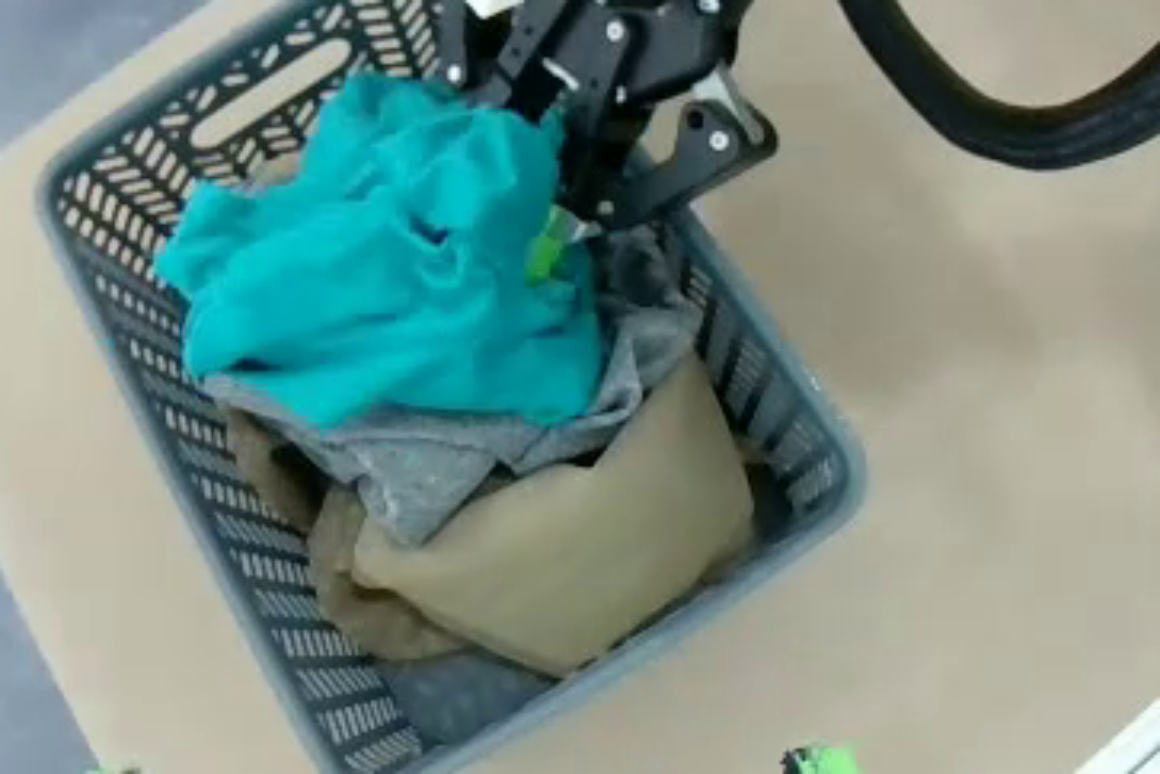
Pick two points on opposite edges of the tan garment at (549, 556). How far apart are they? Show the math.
True span ≈ 13.7 cm
Endpoints: (433, 616), (740, 458)
Span in the image = √((740 − 433)² + (616 − 458)²) = 345 px
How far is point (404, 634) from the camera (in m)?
0.501
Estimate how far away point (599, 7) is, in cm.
33.0
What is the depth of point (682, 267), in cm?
43.5
